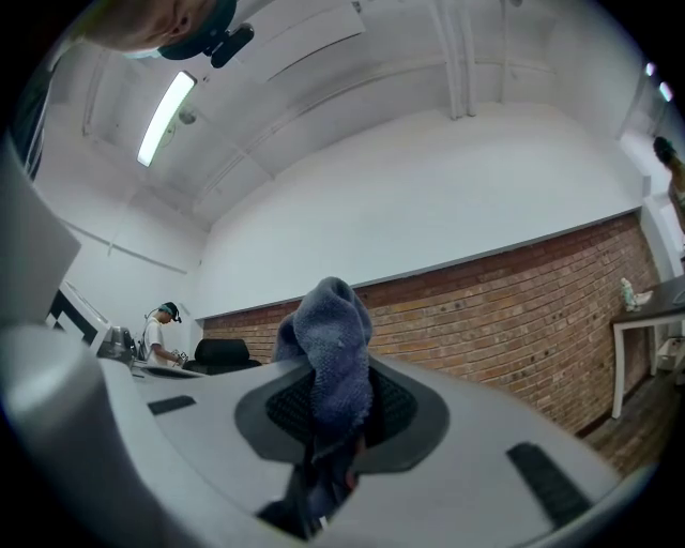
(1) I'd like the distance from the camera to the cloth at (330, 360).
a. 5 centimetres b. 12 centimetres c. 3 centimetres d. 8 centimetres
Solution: d
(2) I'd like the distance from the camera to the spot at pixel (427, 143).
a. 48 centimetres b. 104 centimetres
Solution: b
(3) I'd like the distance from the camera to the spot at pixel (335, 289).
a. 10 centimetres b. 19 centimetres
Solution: a
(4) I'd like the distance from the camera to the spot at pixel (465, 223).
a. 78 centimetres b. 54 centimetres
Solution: a
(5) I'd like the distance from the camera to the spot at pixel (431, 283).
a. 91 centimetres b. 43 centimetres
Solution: a
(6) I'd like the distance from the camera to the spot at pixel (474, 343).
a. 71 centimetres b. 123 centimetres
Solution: a
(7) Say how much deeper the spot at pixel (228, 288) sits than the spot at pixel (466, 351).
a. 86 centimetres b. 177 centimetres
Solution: a
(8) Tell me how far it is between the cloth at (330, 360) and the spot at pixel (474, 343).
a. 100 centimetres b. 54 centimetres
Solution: a
